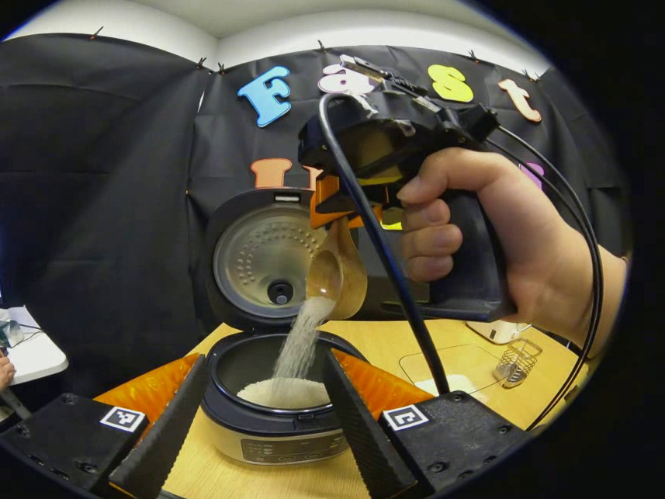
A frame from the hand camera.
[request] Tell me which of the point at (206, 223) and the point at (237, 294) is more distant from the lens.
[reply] The point at (206, 223) is further away.
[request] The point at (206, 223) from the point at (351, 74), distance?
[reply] About 34.6 in apart.
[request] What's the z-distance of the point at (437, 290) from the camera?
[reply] Roughly 5.2 in from the viewpoint.
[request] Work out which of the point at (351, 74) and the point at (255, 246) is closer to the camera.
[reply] It looks like the point at (255, 246) is nearer.
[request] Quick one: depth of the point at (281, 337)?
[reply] Approximately 12.8 in.
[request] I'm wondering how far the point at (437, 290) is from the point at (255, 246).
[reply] approx 9.3 in
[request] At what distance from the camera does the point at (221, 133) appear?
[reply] I'd say 31.8 in.
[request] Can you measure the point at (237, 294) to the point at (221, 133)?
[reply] I get 32.8 in.
